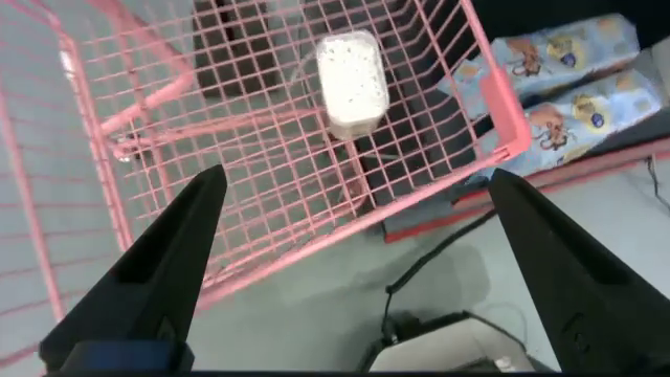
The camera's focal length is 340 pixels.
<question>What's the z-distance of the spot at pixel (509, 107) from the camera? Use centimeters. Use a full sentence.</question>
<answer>The estimated depth of the spot at pixel (509, 107) from the camera is 30.6 cm.</answer>
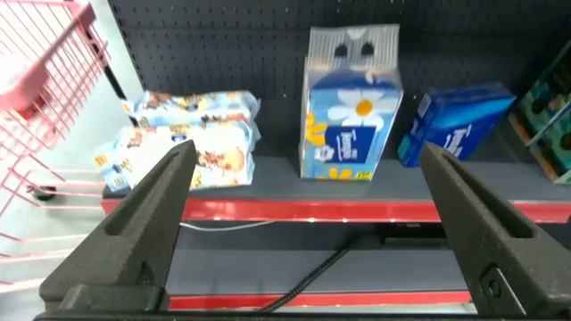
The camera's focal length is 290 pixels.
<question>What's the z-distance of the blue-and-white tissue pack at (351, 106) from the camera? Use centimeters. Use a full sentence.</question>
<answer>The estimated depth of the blue-and-white tissue pack at (351, 106) from the camera is 42.6 cm.</answer>
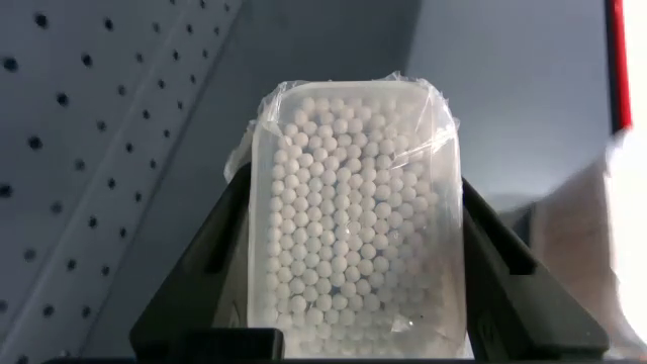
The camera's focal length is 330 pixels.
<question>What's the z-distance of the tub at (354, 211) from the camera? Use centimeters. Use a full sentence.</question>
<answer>The estimated depth of the tub at (354, 211) from the camera is 10.2 cm.</answer>
